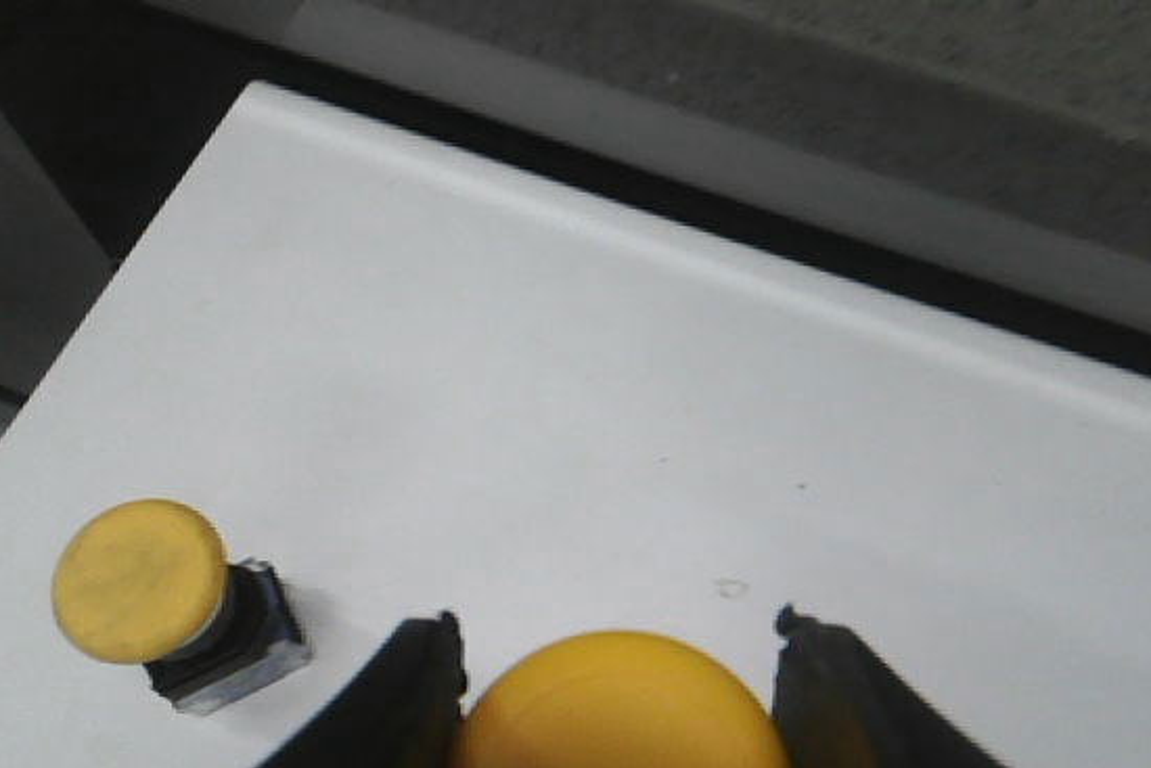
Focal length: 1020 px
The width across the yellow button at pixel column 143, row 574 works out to 3.7 cm.
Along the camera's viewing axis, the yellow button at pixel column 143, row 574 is 23.0 cm out.
